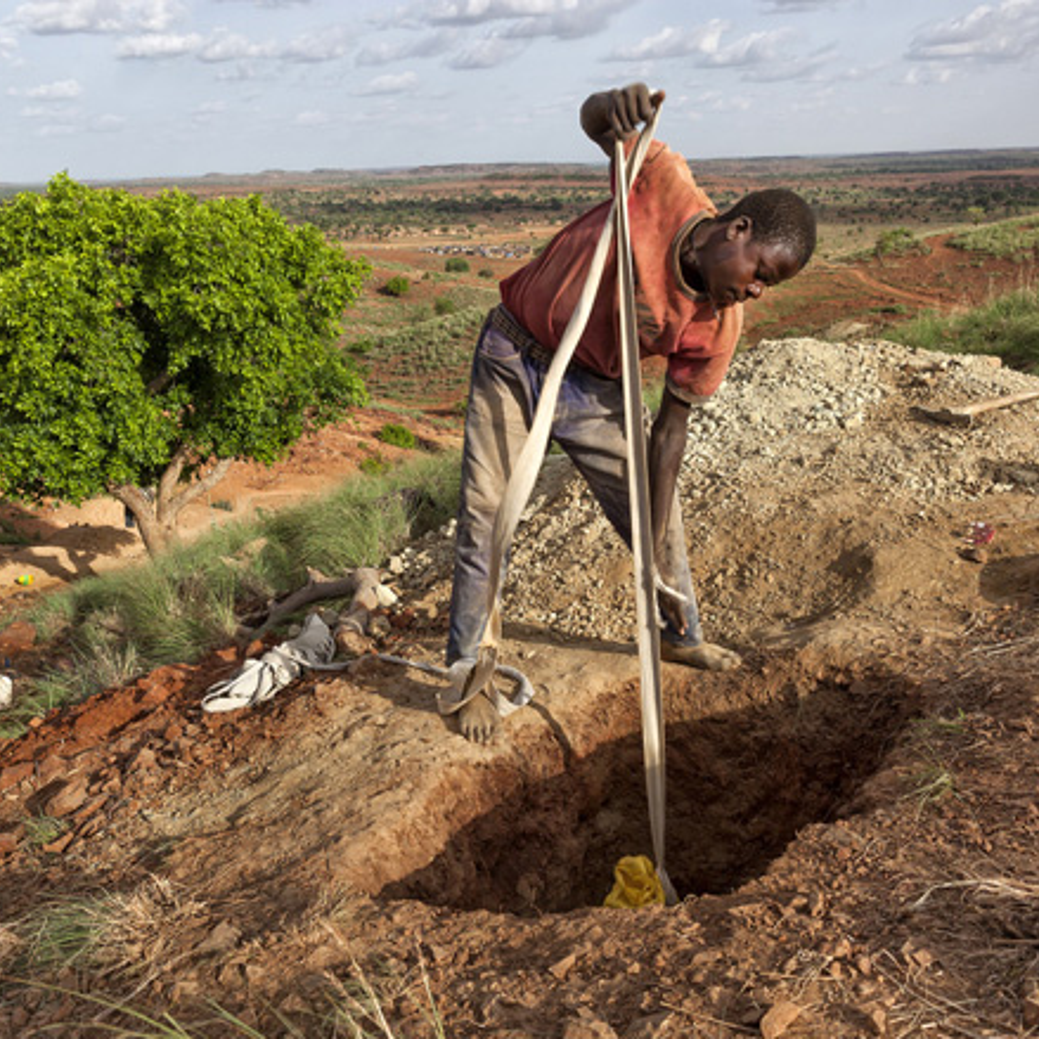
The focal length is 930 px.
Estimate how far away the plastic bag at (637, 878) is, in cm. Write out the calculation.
Edge pixels: (603, 900), (665, 900)
Physical span: about 18.1 cm
Span in the image = 665 - 603 = 62 px
Depth = focal length * physical span / span in the image = 930 * 18.1 / 62 = 271.5 cm
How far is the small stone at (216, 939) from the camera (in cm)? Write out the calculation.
Edge pixels: (227, 920), (200, 954)
Physical span: about 10.3 cm
Span in the image = sqrt((227 - 200)^2 + (954 - 920)^2) = 43 px
Depth = focal length * physical span / span in the image = 930 * 10.3 / 43 = 222.8 cm
